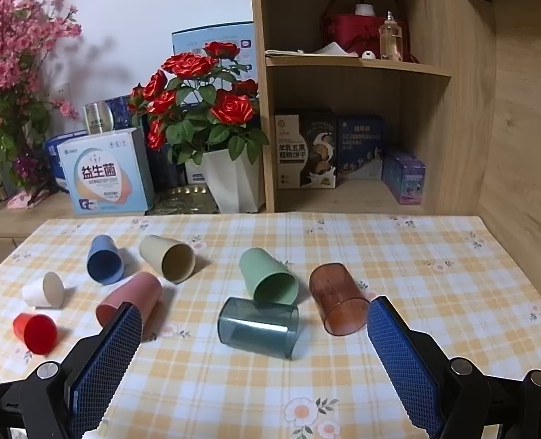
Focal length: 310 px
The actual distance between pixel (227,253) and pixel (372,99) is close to 68.0 centimetres.
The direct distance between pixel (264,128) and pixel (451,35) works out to 47.7 centimetres.
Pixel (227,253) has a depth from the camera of 59.5 centimetres.
